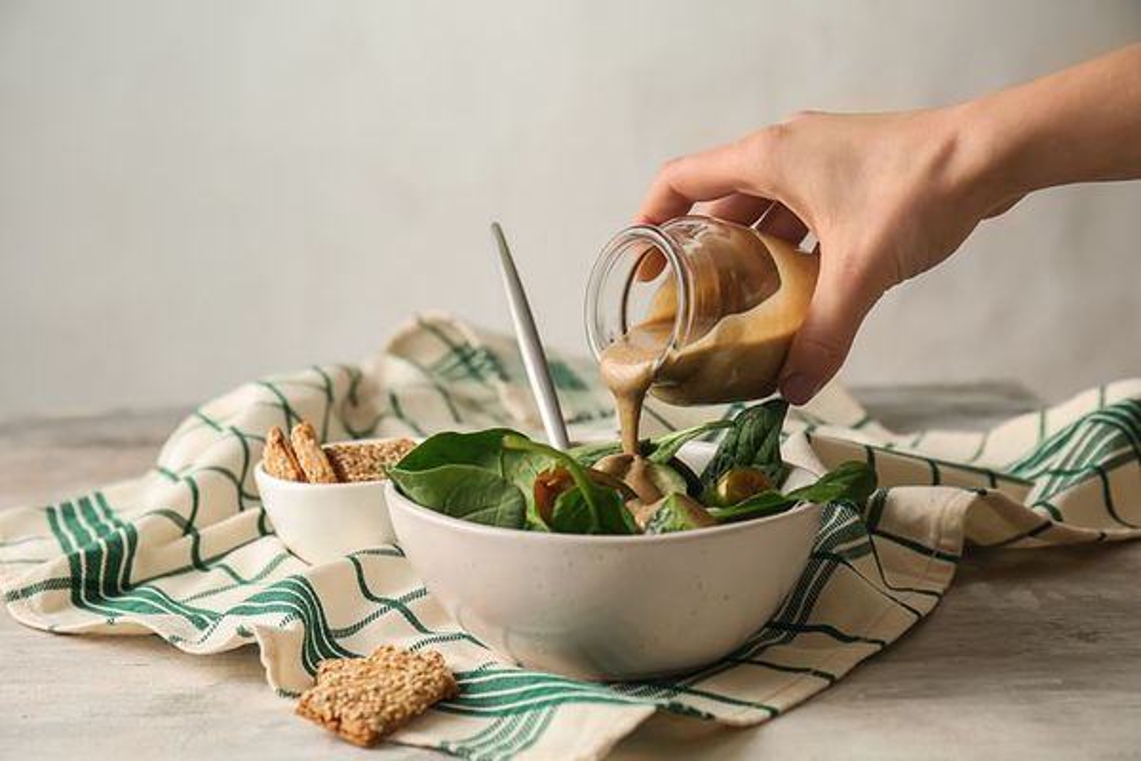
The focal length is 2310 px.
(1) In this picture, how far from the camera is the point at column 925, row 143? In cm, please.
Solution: 88.6 cm
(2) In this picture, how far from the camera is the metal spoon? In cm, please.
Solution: 96.9 cm
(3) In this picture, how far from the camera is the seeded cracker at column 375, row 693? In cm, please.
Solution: 81.0 cm
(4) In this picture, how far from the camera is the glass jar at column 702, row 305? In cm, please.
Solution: 86.8 cm
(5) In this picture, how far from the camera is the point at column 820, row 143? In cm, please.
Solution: 90.7 cm
